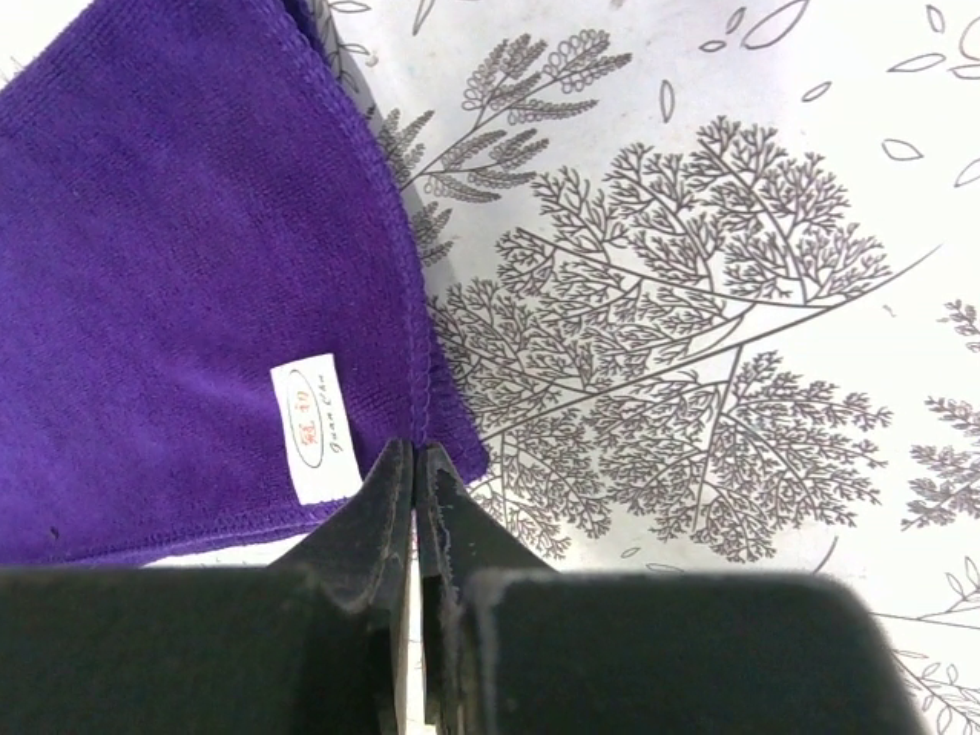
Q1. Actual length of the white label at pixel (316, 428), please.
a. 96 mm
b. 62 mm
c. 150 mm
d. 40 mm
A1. d. 40 mm

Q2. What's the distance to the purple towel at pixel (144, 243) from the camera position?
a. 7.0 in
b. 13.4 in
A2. a. 7.0 in

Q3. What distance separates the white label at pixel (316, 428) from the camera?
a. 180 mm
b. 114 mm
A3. a. 180 mm

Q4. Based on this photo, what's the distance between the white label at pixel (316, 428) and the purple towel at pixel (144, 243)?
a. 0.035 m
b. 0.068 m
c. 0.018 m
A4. b. 0.068 m

